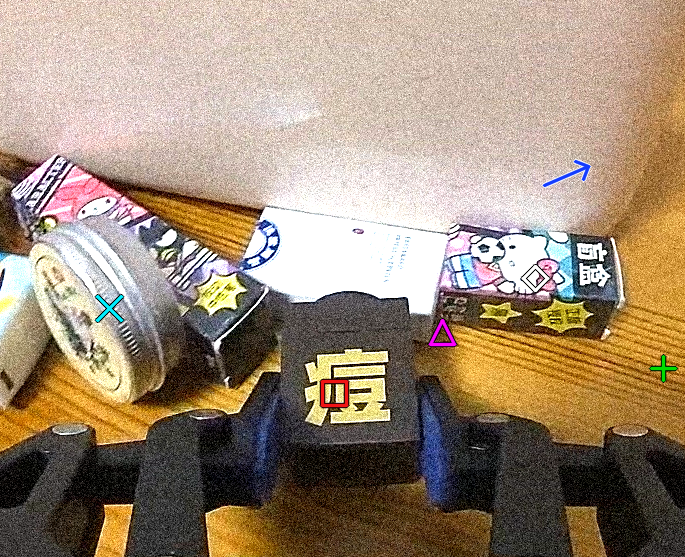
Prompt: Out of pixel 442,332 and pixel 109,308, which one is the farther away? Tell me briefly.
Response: Farther: pixel 442,332

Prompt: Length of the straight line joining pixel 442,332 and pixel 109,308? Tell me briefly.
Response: Estimated: 3.8 in.

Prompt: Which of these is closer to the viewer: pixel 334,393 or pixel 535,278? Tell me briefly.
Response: The closer one is pixel 334,393.

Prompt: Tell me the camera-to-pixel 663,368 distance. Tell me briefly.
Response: About 6.8 in from the camera.

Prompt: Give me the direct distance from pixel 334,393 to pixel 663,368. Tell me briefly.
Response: I'd say 4.3 in.

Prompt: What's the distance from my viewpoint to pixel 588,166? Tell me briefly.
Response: About 6.1 in from the camera.

